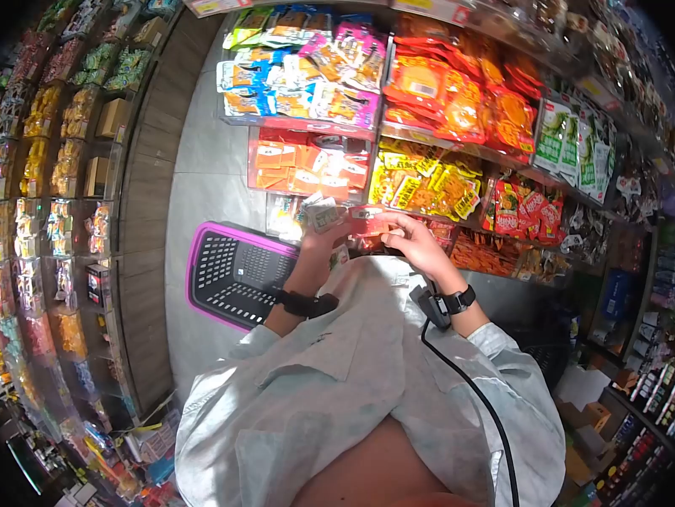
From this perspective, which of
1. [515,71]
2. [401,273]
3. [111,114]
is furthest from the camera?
[111,114]

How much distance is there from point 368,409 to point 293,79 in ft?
1.50

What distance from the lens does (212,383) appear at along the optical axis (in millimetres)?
277

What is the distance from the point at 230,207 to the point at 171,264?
2.044 feet

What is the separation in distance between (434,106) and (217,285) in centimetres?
128.4

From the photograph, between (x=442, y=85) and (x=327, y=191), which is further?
(x=327, y=191)

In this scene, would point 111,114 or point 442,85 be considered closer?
point 442,85

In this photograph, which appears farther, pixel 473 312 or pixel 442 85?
pixel 473 312

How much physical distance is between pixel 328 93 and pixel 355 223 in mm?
241

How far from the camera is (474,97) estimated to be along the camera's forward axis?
34.1 centimetres

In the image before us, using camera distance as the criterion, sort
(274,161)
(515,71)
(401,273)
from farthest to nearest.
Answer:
(274,161)
(401,273)
(515,71)

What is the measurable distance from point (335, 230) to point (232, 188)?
120.4cm

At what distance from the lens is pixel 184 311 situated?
5.162 feet

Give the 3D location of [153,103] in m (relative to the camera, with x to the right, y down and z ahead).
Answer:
(-1.075, -0.896, 1.050)

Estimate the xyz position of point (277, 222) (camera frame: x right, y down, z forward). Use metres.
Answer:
(-0.196, -0.102, 0.828)

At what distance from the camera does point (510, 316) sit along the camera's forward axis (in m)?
1.36

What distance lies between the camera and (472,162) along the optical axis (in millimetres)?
570

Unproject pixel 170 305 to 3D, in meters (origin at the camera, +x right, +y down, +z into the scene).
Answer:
(-1.204, 0.371, 1.569)

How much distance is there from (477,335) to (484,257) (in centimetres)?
51.0

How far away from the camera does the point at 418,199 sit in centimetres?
58.7

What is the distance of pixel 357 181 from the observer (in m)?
0.62

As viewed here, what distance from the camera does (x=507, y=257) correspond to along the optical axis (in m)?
0.79

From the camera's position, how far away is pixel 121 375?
1.03 m
